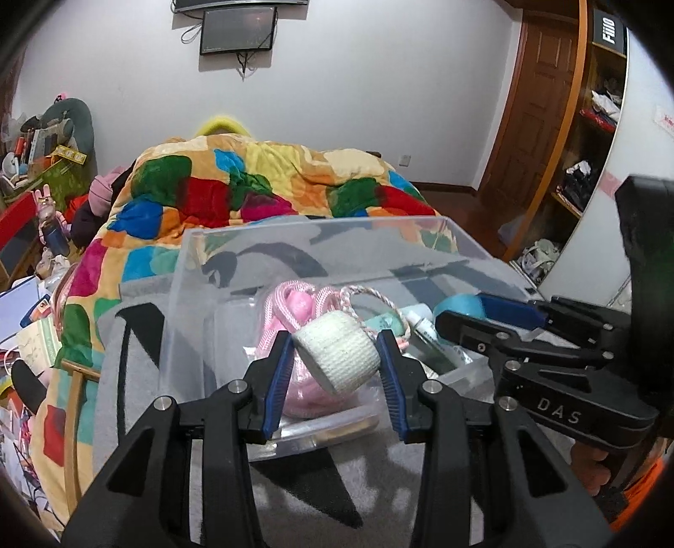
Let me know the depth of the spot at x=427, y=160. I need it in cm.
190.2
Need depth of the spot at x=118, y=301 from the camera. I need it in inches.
12.3
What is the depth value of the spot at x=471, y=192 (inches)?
88.5
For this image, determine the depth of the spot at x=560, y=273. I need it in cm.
96.5
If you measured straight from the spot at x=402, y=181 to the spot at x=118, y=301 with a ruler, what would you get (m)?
0.805
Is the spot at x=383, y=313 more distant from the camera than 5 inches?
Yes
